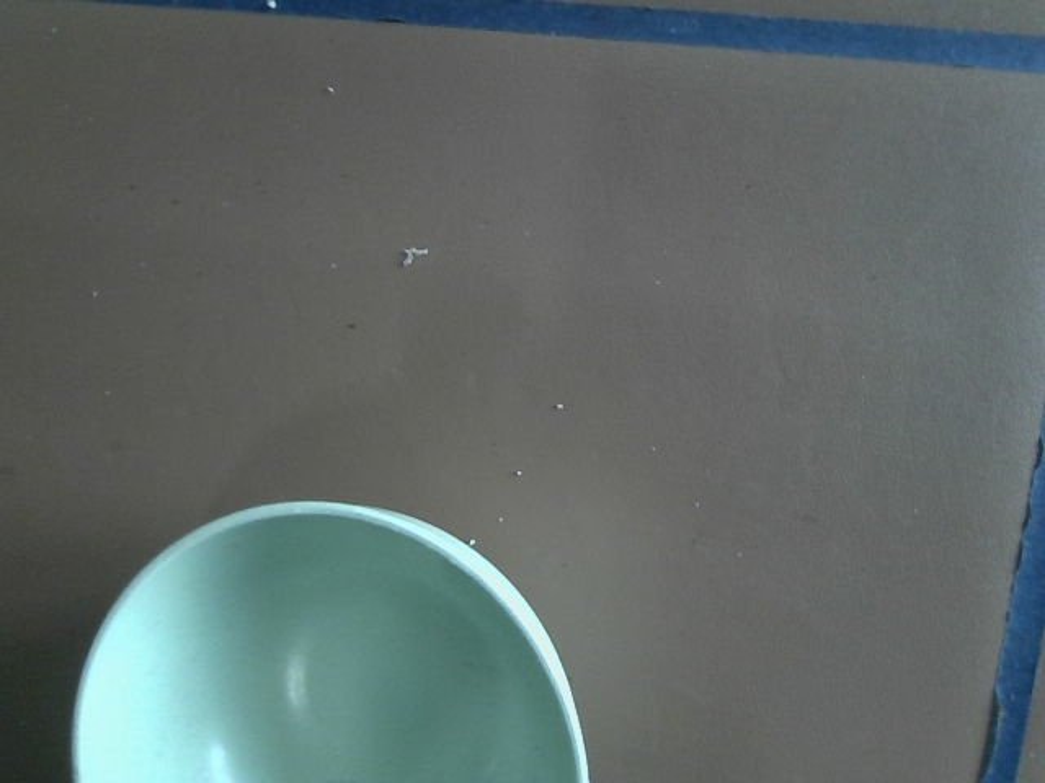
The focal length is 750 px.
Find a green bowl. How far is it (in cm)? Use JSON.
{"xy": [306, 643], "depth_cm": 23.6}
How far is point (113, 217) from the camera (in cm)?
25.4
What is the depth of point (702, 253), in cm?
22.3
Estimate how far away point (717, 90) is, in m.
0.22
